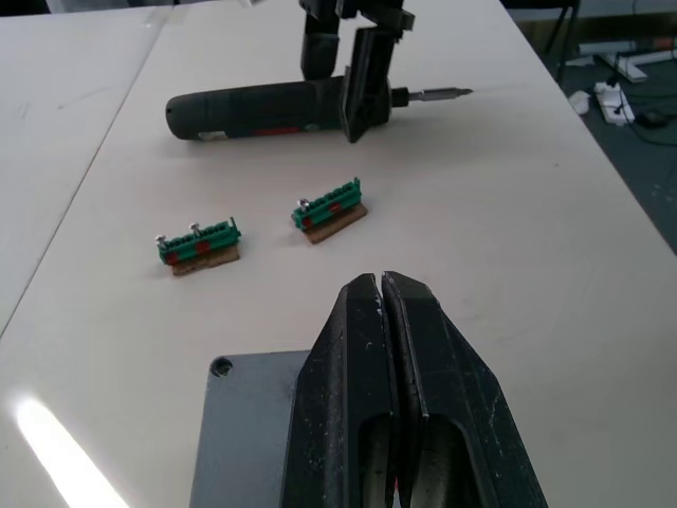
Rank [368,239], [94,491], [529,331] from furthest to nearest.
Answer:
[368,239] > [529,331] > [94,491]

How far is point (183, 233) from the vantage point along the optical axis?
0.902 ft

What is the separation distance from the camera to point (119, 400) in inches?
8.00

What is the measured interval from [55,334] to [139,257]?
0.063m

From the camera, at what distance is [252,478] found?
0.416 feet

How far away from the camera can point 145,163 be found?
329 mm

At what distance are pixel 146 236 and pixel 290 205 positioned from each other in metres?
0.098

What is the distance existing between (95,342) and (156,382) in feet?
0.157

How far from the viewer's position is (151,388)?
0.206m

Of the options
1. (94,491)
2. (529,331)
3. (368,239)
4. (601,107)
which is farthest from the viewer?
(601,107)

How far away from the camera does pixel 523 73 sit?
0.381m

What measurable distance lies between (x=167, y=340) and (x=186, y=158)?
0.534ft

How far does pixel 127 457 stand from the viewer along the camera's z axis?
18.5 centimetres

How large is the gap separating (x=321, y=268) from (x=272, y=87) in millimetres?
153

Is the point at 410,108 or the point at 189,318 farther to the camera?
the point at 410,108

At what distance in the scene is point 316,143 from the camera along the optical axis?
32.5 centimetres

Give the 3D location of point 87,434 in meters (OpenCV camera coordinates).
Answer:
(-0.117, 0.085, 0.193)

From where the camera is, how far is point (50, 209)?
0.993 feet

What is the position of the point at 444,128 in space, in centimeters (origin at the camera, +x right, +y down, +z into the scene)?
(8.5, -9.8, 32.7)

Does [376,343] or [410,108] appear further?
[410,108]

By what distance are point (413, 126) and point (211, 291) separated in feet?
0.660

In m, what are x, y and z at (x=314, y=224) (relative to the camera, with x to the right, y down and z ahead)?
(-0.014, -0.018, 0.266)

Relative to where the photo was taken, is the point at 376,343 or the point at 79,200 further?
the point at 79,200
